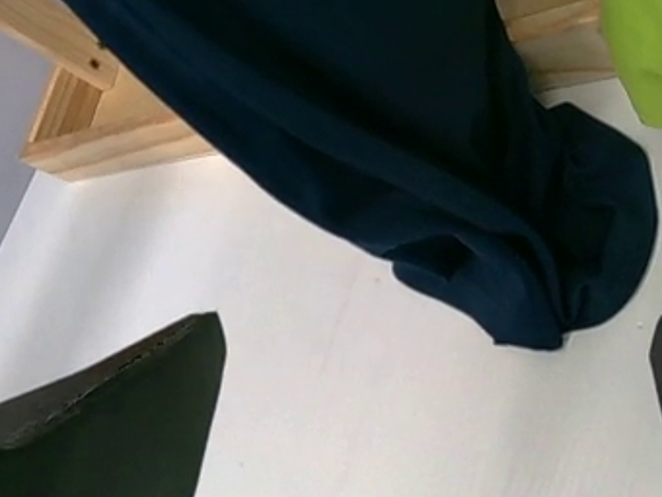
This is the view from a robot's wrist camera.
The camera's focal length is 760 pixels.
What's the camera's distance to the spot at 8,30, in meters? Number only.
0.833
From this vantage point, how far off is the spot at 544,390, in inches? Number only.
15.1
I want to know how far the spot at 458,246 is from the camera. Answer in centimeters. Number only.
40.8
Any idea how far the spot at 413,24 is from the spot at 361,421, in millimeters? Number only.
235
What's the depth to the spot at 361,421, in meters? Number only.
0.454
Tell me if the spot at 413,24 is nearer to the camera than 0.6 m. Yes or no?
Yes.
